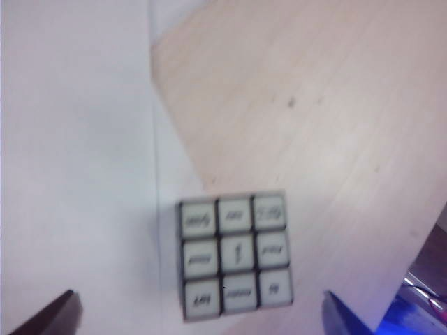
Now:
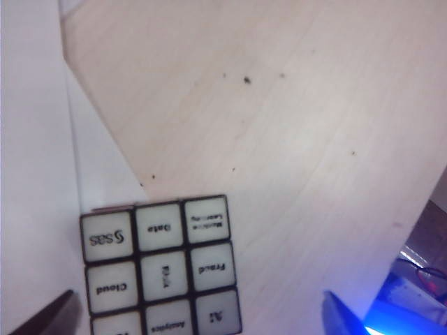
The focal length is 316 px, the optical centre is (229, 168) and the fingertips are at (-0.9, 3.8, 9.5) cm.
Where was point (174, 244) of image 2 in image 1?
[245, 229]
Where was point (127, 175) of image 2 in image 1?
[194, 178]
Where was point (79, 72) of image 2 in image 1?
[162, 91]
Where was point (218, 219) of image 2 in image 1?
[277, 212]
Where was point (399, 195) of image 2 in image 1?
[414, 208]
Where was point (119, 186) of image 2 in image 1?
[187, 188]
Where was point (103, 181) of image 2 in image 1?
[175, 183]
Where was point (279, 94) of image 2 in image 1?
[316, 117]
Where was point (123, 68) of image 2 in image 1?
[195, 90]
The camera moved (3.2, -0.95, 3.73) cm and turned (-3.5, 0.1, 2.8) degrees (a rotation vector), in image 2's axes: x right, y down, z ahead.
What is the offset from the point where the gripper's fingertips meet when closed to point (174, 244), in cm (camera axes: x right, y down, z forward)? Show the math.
In image 1: (245, 229)
Lens distortion: small
Without the rotation = (245, 229) rotated by (3.5, -0.1, -2.8) degrees = (247, 208)
Shift in x = 247 − 174 = 73 px
Pixels from centre = 247 − 229 = 18 px
Depth = (focal length × move right − pixels from centre × move ahead) / shift = (316 × 3.2 − 18 × 3.73) / 73 = (1011.2 − 67.14) / 73 = 944.06 / 73 = 12.9 cm
Right of the camera = (x − centre x) × depth / focal length = (174 − 229) × 12.9 / 316 = -2.2 cm
Down from the camera = (y − centre y) × depth / focal length = (244 − 168) × 12.9 / 316 = 3.1 cm
Offset = (right, down, depth) − fingertips = (-2.2, 3.1, 12.9) − (-0.9, 3.8, 9.5) = (-1.3, -0.7, 3.4) cm
Is that point where the fingertips would close? no
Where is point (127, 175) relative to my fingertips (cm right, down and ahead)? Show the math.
In image 1: (194, 178)
Lens distortion: small
Without the rotation = (194, 178) rotated by (3.5, -0.1, -2.8) degrees = (194, 160)
Shift in x = 194 − 127 = 67 px
Pixels from centre = 194 − 229 = -35 px
Depth = (focal length × move right − pixels from centre × move ahead) / shift = (316 × 3.2 − (-35) × 3.73) / 67 = (1011.2 − (-130.55)) / 67 = 1141.75 / 67 = 17.0 cm
Right of the camera = (x − centre x) × depth / focal length = (127 − 229) × 17.0 / 316 = -5.5 cm
Down from the camera = (y − centre y) × depth / focal length = (175 − 168) × 17.0 / 316 = 0.4 cm
Offset = (right, down, depth) − fingertips = (-5.5, 0.4, 17.0) − (-0.9, 3.8, 9.5) = (-4.6, -3.4, 7.5) cm
Is that point where the fingertips would close? no
